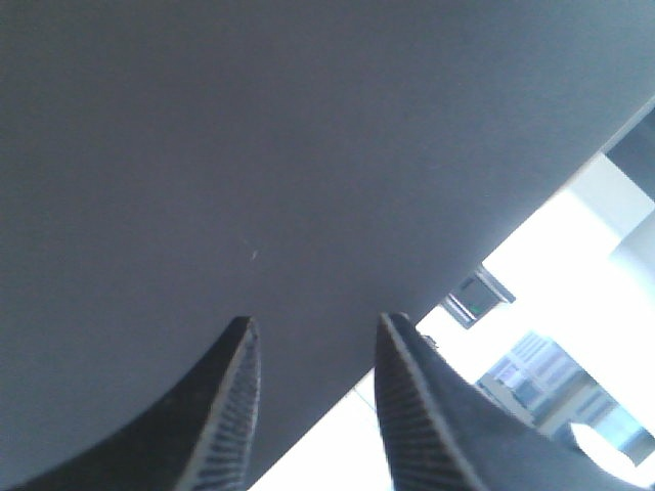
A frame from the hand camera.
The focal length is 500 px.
If I'm looking through this camera, how far away is the surface at 321,87? Use a full sentence.
Measured from the camera, the surface at 321,87 is 32.8 centimetres away.

how far away is the surface at 72,147 from the surface at 289,107
Use a full sentence.
In the real scene, the surface at 289,107 and the surface at 72,147 are separated by 13.6 centimetres, point to point.

Tell me the distance from the viewpoint to the surface at 107,38. Use a full sentence.
Relative to the camera, the surface at 107,38 sits at a depth of 31.2 centimetres.

Measure the straight-line distance from the surface at 104,217 to the surface at 107,38. Use a full sentence.
The surface at 107,38 lies at a distance from the surface at 104,217 of about 10.9 centimetres.

Is the surface at 188,272 less than 55 centimetres out from the lens?
yes

